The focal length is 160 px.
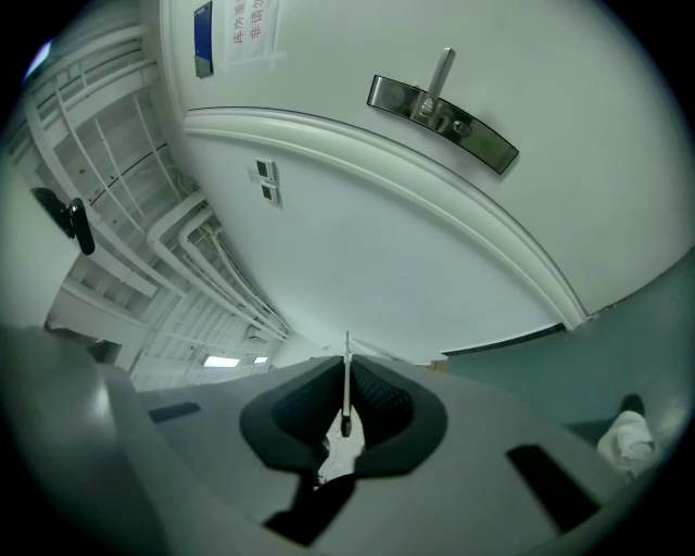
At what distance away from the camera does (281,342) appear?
4093 millimetres

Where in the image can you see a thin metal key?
[346,399]

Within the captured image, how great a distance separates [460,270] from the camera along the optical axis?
514 millimetres

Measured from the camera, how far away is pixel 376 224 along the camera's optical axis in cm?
53.7

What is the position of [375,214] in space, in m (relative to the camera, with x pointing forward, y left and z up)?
(0.507, -0.084, 0.196)

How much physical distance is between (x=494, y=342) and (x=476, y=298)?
0.494 metres

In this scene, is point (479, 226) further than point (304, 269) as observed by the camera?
No

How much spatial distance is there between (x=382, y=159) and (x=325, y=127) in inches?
6.95

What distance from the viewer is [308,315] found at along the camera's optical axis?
208.4cm

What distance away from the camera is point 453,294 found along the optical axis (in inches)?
24.57

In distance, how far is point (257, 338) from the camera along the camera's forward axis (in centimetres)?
320.9

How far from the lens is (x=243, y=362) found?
3.000 metres

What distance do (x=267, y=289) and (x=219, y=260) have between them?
713mm

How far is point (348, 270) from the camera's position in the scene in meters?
0.850

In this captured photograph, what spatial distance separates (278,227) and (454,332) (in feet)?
3.872

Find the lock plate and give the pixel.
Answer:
(440, 109)

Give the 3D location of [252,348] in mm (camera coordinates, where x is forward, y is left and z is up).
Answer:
(3188, 2161, -1634)

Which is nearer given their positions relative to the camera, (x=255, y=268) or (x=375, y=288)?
(x=375, y=288)

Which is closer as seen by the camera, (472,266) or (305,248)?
(472,266)
